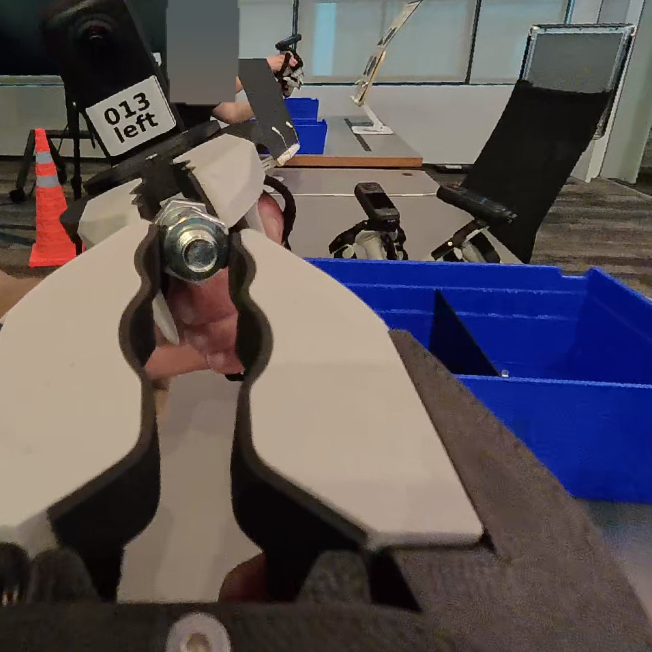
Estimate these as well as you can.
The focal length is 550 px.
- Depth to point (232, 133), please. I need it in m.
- About 0.232 meters.
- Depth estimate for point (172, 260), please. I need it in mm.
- About 127 millimeters.
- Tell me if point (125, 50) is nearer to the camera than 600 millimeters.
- Yes.
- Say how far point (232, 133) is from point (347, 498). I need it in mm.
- About 196 millimeters.
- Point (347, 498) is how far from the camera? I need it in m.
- About 0.073 meters.
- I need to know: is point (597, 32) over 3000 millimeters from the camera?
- No.
